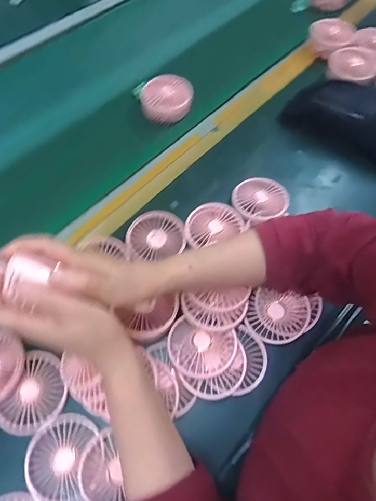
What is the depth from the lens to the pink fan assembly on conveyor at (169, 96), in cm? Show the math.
Opposite edges: (139, 99), (193, 99)
Physical size across the line of sight ≈ 10.1 cm
Size in the image = 193 - 139 = 54 px
Focal length ≈ 340 px
Depth = focal length * physical size / size in the image = 340 * 10.1 / 54 = 63.6 cm
